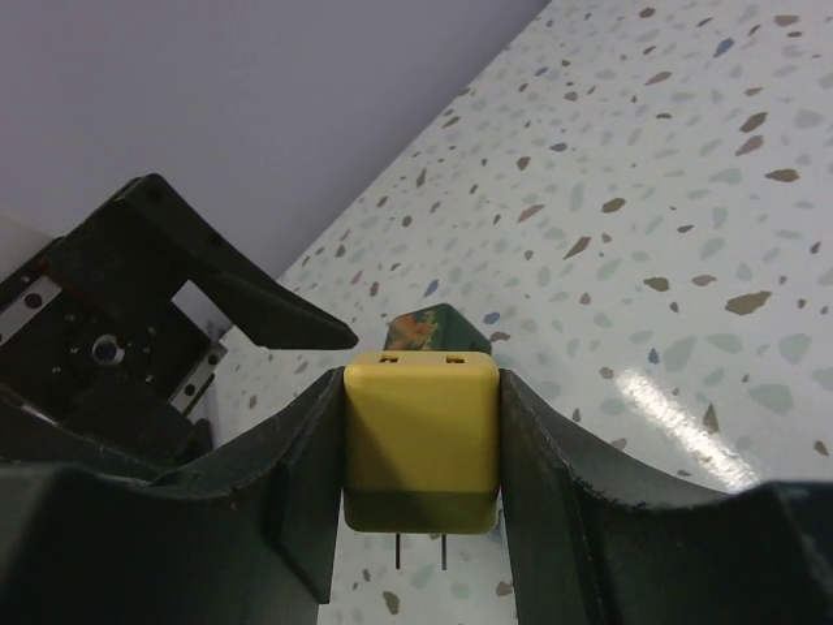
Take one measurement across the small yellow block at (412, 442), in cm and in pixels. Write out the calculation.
True size: about 3.8 cm
Edges: (346, 442), (497, 442)
Size in the image = 497 - 346 = 151 px
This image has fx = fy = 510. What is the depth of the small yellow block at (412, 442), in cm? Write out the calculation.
Distance from the camera = focal length * true size / size in the image = 510 * 3.8 / 151 = 12.8 cm
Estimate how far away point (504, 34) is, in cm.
70.4
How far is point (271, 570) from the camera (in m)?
0.074
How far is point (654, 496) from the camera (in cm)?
6.0
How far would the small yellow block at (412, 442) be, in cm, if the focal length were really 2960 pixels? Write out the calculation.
Distance from the camera = focal length * true size / size in the image = 2960 * 3.8 / 151 = 74.5 cm
